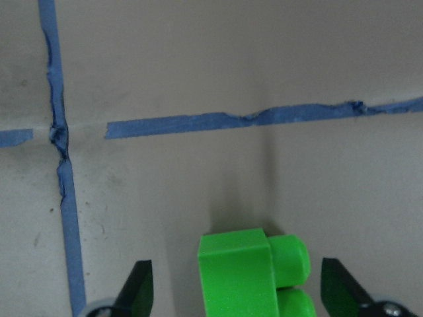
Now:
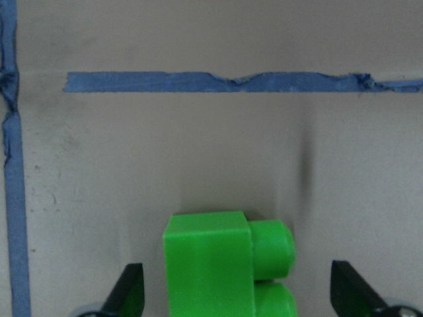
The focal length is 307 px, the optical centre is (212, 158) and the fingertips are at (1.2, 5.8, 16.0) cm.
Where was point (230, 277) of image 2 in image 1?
[255, 287]
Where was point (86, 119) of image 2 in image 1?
[125, 159]
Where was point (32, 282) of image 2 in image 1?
[88, 301]
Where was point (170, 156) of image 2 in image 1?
[197, 185]
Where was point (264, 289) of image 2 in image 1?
[285, 295]
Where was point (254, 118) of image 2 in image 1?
[265, 147]
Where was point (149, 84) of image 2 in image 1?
[174, 127]
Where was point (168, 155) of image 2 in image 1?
[195, 184]
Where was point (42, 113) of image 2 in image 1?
[89, 158]
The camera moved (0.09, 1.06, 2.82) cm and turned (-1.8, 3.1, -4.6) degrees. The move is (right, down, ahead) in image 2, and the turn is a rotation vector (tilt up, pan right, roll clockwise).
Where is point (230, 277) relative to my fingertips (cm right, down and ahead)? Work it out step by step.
Same point in image 1: (255, 287)
Lens distortion: small
Corrected for the turn = (255, 287) rotated by (1.8, -3.1, 4.6) degrees = (228, 277)
Disparity in x = 228 - 230 = -2 px, too small to triangulate
Estimated depth ≈ 13.1 cm
Right of the camera = (x - centre x) · depth / focal length = (230 - 212) · 13.1 / 307 = 0.8 cm
Down from the camera = (y - centre y) · depth / focal length = (277 - 158) · 13.1 / 307 = 5.1 cm
Offset = (right, down, depth) - fingertips = (0.8, 5.1, 13.1) - (1.2, 5.8, 16.0) = (-0.4, -0.7, -2.9) cm
Is that point where the fingertips would close? maybe
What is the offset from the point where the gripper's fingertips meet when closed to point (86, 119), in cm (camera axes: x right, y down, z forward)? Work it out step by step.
Same point in image 1: (125, 159)
Lens distortion: small
Corrected for the turn = (125, 159) rotated by (1.8, -3.1, 4.6) degrees = (107, 142)
Disparity in y = 142 - 119 = 23 px
Pixels from centre = 142 - 158 = -16 px
Depth = (focal length · move down - pixels from centre · move ahead) / disparity = (307 · 1.06 - (-16) · 2.82) / 23 = (325.42 - (-45.12)) / 23 = 370.54 / 23 = 16.1 cm
Right of the camera = (x - centre x) · depth / focal length = (86 - 212) · 16.1 / 307 = -6.6 cm
Down from the camera = (y - centre y) · depth / focal length = (119 - 158) · 16.1 / 307 = -2.0 cm
Offset = (right, down, depth) - fingertips = (-6.6, -2.0, 16.1) - (1.2, 5.8, 16.0) = (-7.8, -7.8, 0.1) cm
Is that point where the fingertips would close? no
